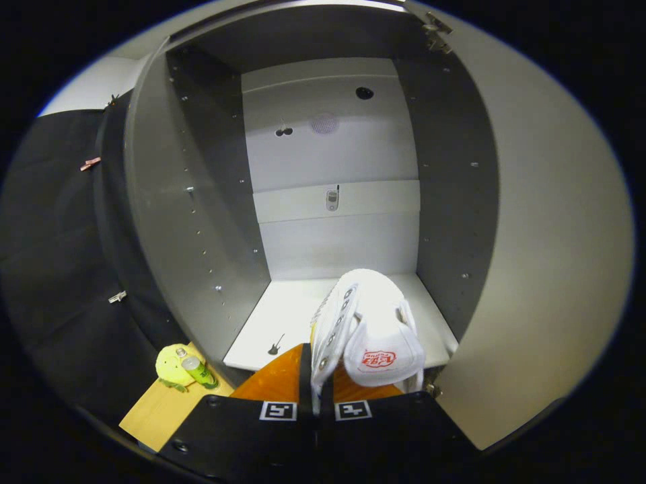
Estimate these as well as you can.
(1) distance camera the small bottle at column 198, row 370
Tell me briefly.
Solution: 42.1 cm.
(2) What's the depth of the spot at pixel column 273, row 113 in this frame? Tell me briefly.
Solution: About 39.2 cm from the camera.
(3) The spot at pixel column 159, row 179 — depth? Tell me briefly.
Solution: Close to 19.1 cm.
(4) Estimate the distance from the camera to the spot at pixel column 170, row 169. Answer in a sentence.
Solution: It's roughly 20.8 cm from the lens.
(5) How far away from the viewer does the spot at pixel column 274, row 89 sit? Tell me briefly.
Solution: 36.8 cm from the camera.
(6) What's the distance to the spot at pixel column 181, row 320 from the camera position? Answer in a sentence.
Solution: It's 20.9 cm away.
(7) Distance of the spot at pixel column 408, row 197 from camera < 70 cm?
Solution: yes
